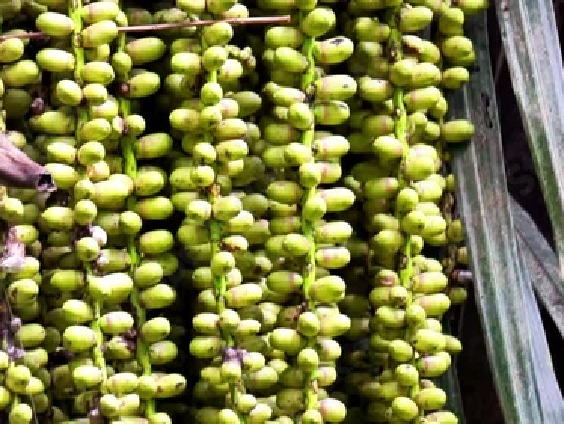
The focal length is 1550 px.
Report the depth value at the fruit stem at pixel (401, 178). Give it in m. Reply in plain English.
Answer: The depth of the fruit stem at pixel (401, 178) is 1.54 meters.
